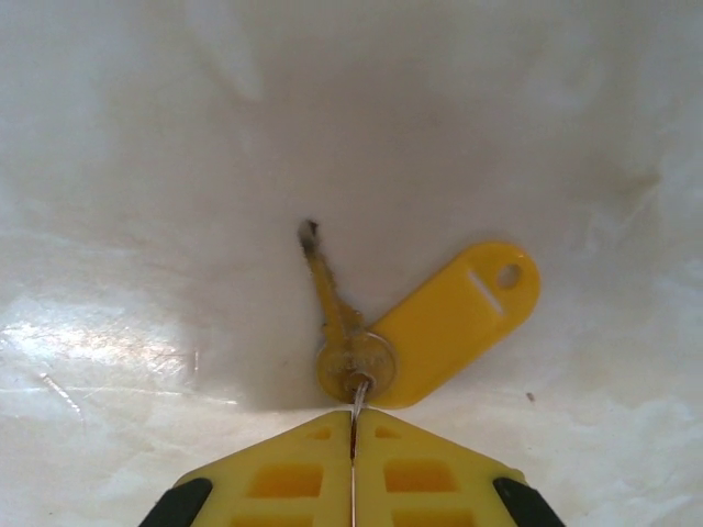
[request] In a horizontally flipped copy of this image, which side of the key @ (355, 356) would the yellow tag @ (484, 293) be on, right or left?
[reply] Left
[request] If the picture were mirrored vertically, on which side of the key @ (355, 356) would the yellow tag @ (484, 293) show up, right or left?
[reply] Right
